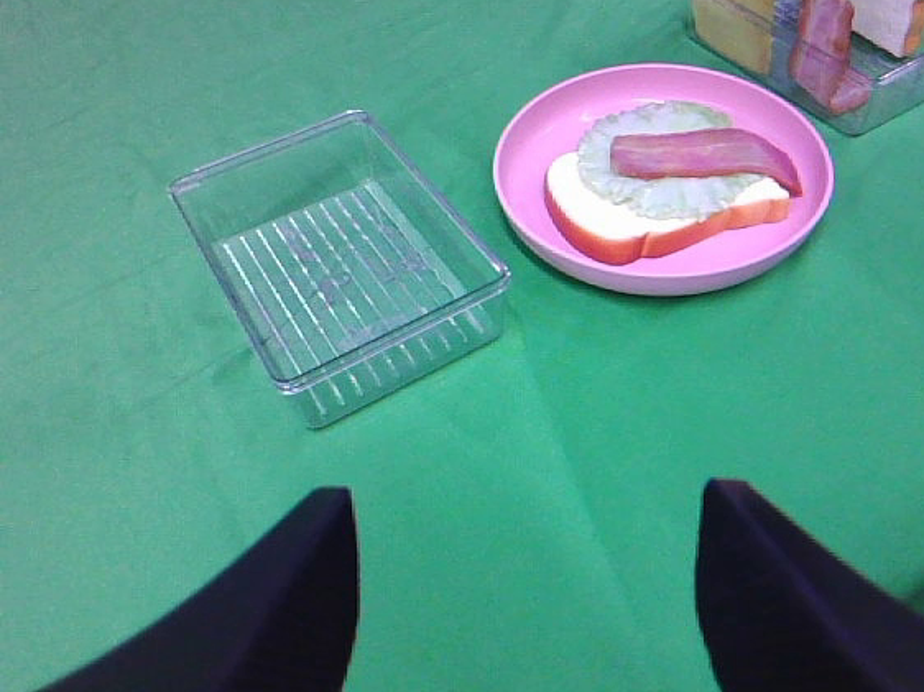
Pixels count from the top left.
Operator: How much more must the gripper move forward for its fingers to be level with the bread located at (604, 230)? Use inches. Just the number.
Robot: 15
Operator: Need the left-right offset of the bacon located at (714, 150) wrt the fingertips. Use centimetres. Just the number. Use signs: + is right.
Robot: 13
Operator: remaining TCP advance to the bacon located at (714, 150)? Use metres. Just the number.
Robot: 0.42
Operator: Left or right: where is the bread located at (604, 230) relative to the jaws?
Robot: right
